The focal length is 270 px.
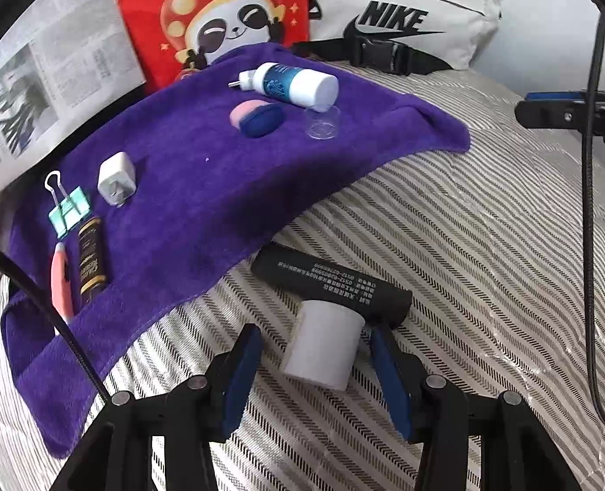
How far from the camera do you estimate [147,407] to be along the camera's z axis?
0.209ft

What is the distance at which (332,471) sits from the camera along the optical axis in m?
0.087

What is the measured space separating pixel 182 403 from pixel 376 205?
146mm

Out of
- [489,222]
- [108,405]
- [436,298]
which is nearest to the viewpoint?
[108,405]

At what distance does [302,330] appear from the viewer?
10.1 cm

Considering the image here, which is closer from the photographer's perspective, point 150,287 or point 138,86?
point 150,287

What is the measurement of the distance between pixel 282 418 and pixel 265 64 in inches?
10.90

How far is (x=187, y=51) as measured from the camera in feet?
0.710

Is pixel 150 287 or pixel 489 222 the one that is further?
pixel 489 222

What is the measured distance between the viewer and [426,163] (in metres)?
0.179

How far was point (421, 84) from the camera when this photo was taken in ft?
0.864

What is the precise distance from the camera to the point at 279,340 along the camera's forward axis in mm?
123

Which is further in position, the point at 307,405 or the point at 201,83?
the point at 201,83

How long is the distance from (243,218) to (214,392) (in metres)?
0.082

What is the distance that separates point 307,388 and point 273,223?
87mm

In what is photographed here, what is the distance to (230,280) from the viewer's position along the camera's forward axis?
14.1cm

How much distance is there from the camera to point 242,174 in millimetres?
179

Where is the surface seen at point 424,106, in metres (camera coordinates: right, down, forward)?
(0.087, -0.102, 0.162)

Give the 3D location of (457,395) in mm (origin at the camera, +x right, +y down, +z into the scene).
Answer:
(46, 44, 61)

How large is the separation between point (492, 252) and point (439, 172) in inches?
2.77

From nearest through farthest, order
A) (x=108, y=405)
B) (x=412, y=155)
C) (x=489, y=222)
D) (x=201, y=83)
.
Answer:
1. (x=108, y=405)
2. (x=489, y=222)
3. (x=412, y=155)
4. (x=201, y=83)

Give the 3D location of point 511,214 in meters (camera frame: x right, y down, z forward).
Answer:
(0.152, -0.025, 0.153)

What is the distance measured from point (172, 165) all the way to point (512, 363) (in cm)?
26.7
